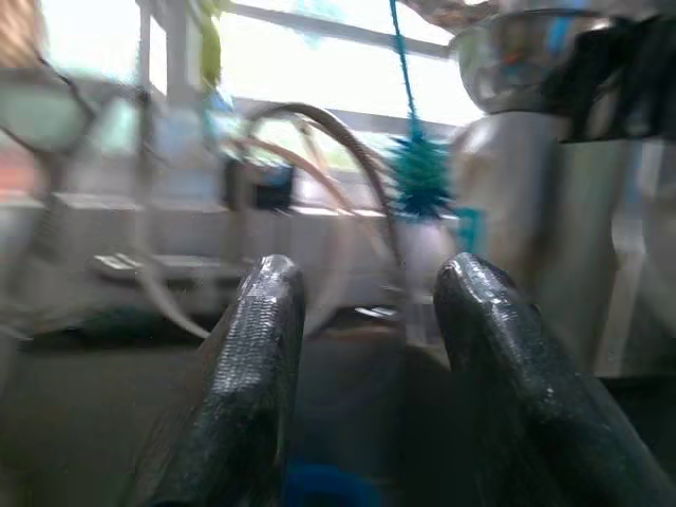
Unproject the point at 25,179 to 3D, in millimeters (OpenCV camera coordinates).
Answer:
(-322, -77, 429)

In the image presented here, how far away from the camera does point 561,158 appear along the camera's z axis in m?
0.427

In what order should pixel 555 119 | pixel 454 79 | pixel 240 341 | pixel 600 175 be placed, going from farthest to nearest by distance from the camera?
pixel 454 79 > pixel 555 119 > pixel 600 175 > pixel 240 341

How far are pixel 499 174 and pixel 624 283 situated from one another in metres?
0.163

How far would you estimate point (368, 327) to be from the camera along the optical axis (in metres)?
0.515

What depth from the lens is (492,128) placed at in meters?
0.468

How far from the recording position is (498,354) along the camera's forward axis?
0.222 ft

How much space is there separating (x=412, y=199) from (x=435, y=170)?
0.115ft

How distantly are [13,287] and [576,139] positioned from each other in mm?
585

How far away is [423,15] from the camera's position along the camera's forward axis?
0.488 m

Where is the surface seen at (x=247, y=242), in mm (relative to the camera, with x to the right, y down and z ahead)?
(-103, -13, 470)

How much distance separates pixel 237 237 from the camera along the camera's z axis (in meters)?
0.456

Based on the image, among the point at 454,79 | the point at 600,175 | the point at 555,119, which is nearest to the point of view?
the point at 600,175

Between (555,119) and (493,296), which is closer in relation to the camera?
(493,296)

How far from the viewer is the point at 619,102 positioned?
16.08 inches

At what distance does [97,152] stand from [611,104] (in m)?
0.519

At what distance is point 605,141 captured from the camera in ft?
1.251

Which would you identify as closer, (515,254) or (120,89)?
(120,89)

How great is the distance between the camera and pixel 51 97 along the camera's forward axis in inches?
16.06

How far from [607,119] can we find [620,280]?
0.159m

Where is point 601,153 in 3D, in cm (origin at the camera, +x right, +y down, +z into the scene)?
(24.0, -9.3, 38.4)

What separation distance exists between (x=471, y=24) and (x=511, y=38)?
48 mm

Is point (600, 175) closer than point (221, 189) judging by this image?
Yes
